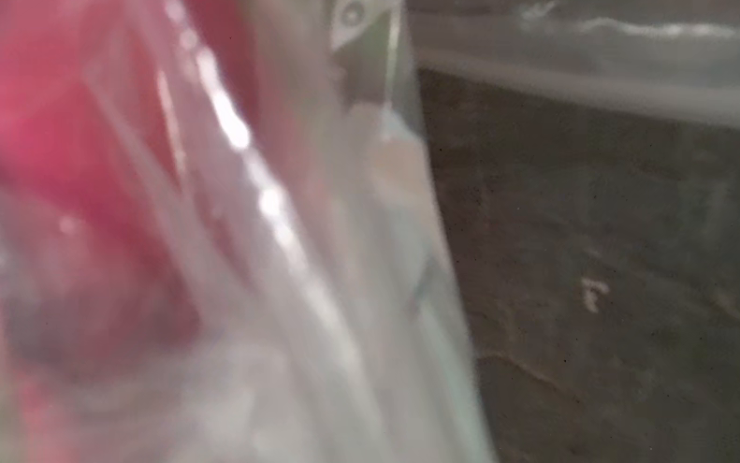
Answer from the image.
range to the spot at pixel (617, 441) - 4.9 in
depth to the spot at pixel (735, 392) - 4.8 in
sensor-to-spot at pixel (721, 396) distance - 4.8 in
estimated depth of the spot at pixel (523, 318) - 5.2 in
